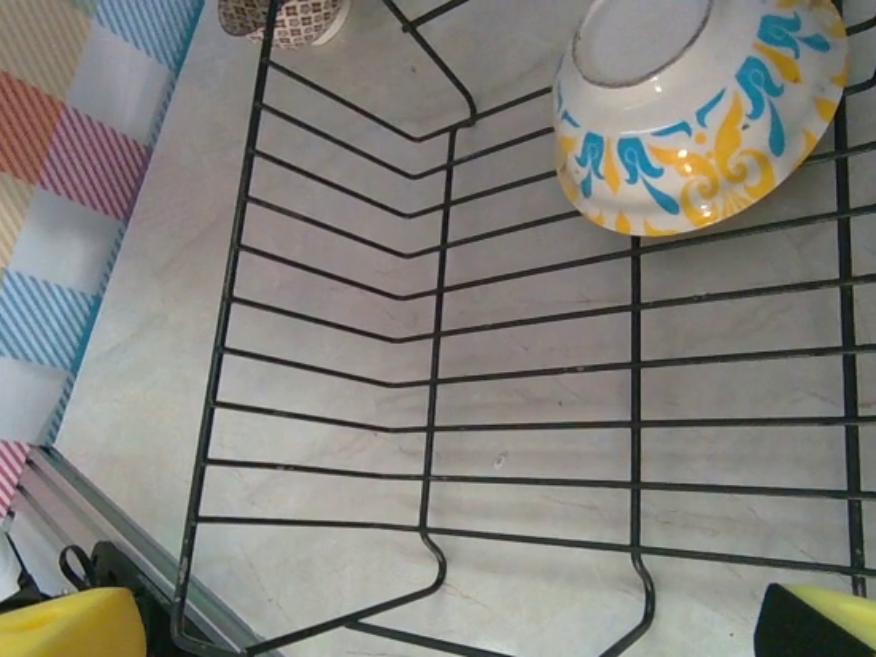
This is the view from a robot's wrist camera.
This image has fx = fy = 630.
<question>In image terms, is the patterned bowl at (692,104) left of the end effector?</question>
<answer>No.</answer>
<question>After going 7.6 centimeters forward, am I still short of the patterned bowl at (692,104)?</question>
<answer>Yes.</answer>
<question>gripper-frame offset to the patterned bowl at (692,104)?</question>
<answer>Right: 8.7 centimeters, up: 6.4 centimeters, forward: 17.4 centimeters.</answer>
